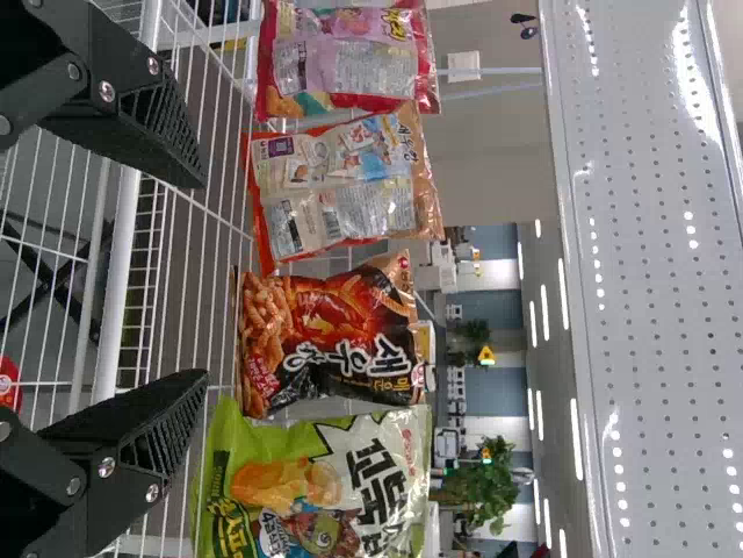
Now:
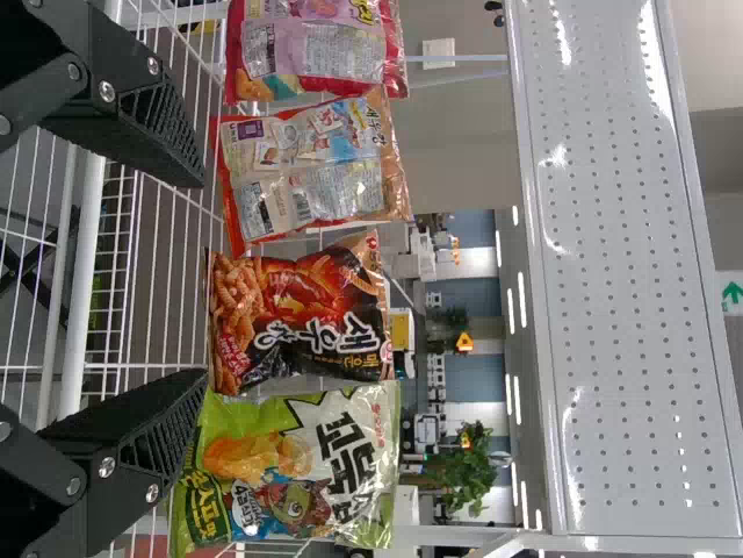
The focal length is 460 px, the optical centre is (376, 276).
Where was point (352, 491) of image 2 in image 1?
[382, 522]
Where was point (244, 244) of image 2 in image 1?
[273, 263]
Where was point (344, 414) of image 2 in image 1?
[374, 440]
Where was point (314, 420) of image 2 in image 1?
[343, 446]
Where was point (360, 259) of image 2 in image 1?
[391, 280]
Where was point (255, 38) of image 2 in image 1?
[287, 56]
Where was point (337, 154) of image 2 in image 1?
[368, 171]
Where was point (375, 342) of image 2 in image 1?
[406, 365]
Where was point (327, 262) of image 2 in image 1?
[358, 282]
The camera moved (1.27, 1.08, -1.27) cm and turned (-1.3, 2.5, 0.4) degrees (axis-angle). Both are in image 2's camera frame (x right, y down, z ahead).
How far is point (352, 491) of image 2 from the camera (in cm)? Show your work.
Same point in image 1: (382, 522)
Lens distortion: small
Without the rotation = (382, 522) rotated by (1.3, -2.5, -0.4) degrees = (364, 509)
Parallax in y = 509 - 491 = 18 px
Pixels from centre = 509 - 276 = 233 px
Depth = (focal length * move down - pixels from centre * move ahead) / parallax = (460 * 1.08 - 233 * (-1.27)) / 18 = (496.8 - (-295.91)) / 18 = 792.71 / 18 = 44.0 cm
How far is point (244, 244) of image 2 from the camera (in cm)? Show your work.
Same point in image 1: (273, 263)
Lens distortion: small
Without the rotation = (273, 263) rotated by (1.3, -2.5, -0.4) degrees = (251, 253)
Parallax in y = 253 - 244 = 9 px, too small to triangulate
Depth by eye ≈ 51.9 cm
